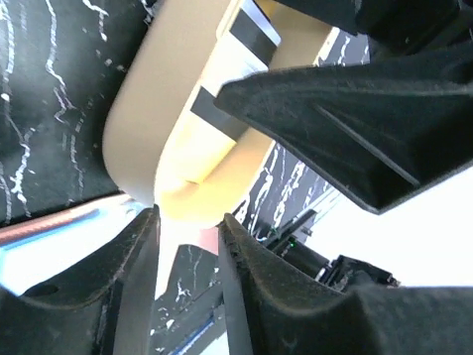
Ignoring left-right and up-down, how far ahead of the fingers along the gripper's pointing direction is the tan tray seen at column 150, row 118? Looks like 3.7 cm.
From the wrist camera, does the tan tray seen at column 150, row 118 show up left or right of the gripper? I'm going with left.
